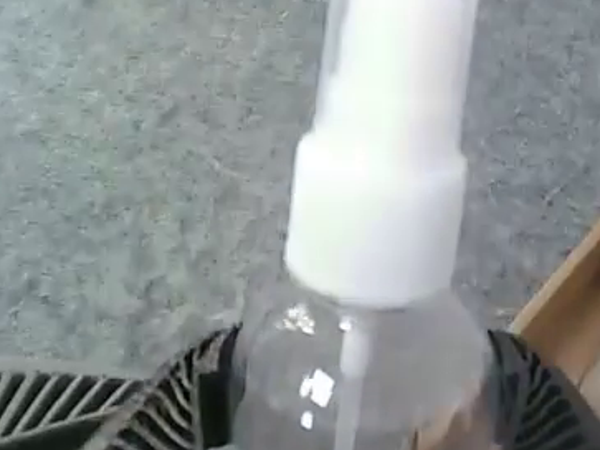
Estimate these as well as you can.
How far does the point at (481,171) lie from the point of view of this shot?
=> Approx. 18.0 inches
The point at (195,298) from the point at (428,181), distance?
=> Approx. 12.2 inches
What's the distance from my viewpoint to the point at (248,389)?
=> Approx. 4.7 inches
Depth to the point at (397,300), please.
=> Approx. 4.2 inches
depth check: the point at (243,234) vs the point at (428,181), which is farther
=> The point at (243,234)
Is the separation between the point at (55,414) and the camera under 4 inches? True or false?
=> False
